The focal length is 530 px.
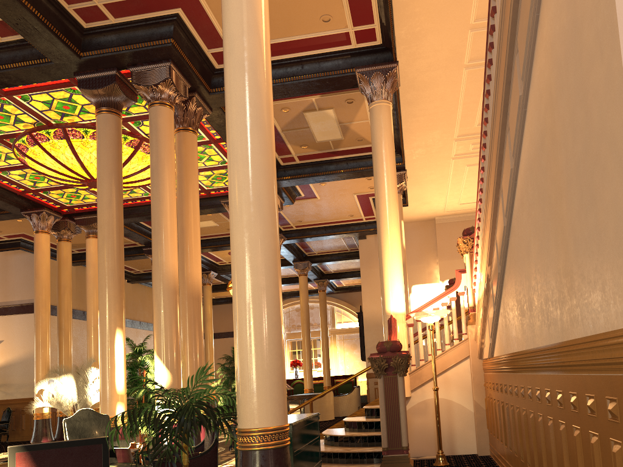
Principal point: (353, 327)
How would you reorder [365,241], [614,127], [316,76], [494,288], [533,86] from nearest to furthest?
[614,127] < [533,86] < [494,288] < [316,76] < [365,241]

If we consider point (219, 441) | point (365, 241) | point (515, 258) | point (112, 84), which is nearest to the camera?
point (515, 258)

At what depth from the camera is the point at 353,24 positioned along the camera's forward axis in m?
7.50

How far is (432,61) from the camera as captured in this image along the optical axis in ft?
28.7

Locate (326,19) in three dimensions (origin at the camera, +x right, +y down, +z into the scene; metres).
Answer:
(-0.43, -4.30, 7.37)

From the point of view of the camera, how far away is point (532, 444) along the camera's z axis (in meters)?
4.42

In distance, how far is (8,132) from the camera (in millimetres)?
9760

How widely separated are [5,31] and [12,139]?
343 cm

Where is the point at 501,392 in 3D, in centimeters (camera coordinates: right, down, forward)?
(167, 73, 591)

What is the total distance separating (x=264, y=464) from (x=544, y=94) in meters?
2.95

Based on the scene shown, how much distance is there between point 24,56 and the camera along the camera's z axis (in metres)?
7.43

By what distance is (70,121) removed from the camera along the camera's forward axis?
953 cm

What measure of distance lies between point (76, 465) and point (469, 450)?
5.34 meters

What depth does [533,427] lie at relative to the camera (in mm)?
4288

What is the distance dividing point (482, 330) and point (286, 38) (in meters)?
5.09

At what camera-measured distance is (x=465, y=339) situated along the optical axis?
7.69 m

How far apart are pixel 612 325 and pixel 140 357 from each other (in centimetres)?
729

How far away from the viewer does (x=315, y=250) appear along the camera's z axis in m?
20.3

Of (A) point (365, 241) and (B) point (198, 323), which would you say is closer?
(B) point (198, 323)

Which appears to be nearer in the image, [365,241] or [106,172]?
[106,172]

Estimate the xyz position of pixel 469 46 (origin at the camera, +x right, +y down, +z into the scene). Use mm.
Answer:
(1785, -4449, 8365)

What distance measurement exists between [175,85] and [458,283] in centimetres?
505

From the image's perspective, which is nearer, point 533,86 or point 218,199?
point 533,86
